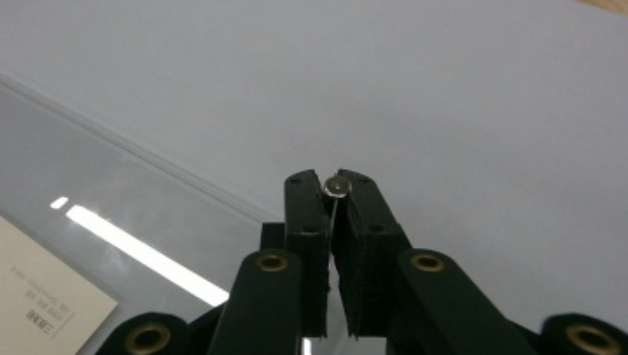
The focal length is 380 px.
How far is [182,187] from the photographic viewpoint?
6.12 inches

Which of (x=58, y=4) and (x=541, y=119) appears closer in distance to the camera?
(x=541, y=119)

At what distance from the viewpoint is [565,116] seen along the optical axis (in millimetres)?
195

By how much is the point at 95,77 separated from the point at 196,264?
0.117 metres

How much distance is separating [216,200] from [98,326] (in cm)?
6.0

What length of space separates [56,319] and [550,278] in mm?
178

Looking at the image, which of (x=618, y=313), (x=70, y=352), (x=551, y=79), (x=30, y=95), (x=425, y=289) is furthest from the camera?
(x=551, y=79)

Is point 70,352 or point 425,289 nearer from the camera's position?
point 425,289

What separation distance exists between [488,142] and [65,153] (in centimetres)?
19.2

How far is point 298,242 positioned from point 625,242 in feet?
0.505

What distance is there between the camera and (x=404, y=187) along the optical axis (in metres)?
0.164

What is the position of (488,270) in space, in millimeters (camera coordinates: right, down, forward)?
(66, 35, 147)

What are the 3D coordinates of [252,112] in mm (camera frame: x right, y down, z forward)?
(-29, -31, 181)

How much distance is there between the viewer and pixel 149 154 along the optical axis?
0.163 m

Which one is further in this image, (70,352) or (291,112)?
(291,112)

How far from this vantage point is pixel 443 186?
6.55 inches

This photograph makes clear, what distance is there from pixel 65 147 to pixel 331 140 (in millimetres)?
119

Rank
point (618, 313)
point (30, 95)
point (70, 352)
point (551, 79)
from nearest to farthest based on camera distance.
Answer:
point (70, 352), point (618, 313), point (30, 95), point (551, 79)

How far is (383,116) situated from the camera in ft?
0.610

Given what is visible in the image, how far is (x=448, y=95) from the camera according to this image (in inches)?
7.77

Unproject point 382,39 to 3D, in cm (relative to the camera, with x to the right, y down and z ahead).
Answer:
(3.8, -7.8, 21.8)

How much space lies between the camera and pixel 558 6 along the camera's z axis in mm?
248

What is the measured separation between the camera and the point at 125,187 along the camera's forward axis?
15.3 cm
